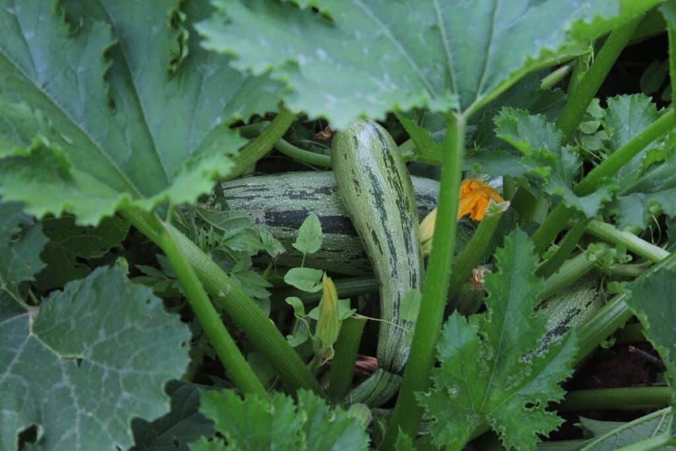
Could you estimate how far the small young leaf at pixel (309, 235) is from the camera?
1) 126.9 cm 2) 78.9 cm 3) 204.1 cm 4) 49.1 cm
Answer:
1
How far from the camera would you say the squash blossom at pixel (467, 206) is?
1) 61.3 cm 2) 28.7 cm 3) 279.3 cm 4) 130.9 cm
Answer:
4
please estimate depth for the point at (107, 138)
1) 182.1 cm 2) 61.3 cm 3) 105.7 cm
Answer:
3
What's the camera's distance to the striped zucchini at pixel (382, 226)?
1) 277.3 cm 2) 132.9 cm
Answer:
2
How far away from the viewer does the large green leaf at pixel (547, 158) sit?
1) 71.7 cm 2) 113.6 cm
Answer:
2
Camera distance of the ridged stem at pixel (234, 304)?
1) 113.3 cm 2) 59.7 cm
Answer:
1
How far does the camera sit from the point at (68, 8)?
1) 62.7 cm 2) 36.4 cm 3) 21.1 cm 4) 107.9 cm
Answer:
4
